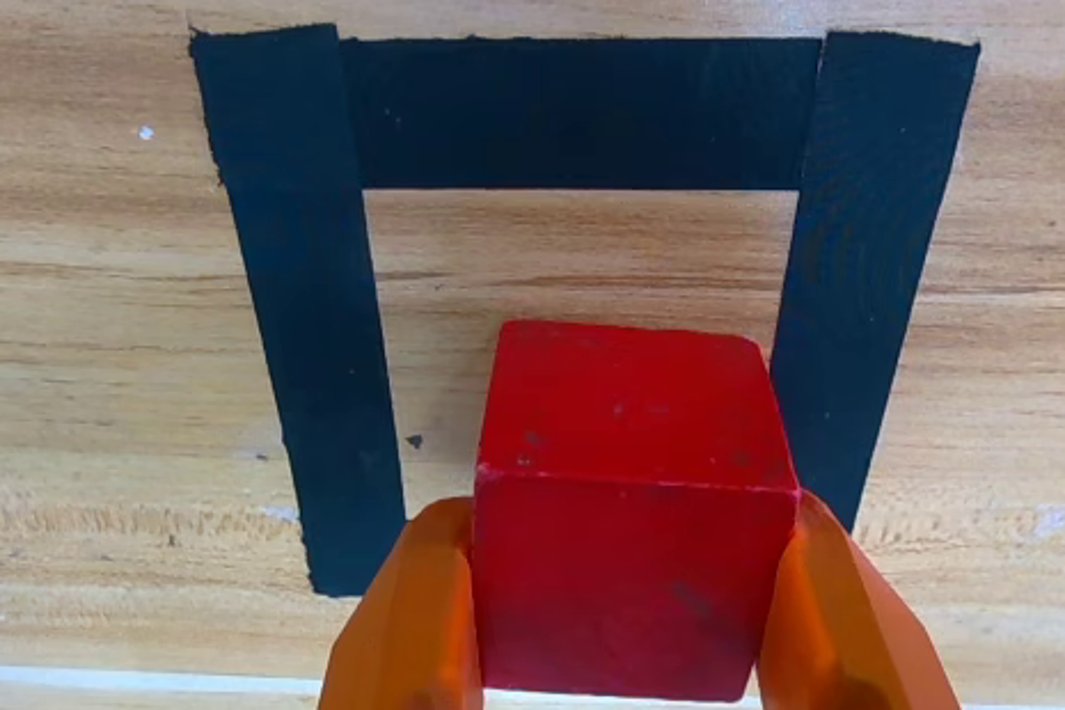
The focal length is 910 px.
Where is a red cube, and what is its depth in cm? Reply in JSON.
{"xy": [637, 488], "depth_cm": 11.4}
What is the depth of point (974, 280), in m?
0.133
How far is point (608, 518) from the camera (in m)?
0.117
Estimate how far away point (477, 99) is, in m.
0.121
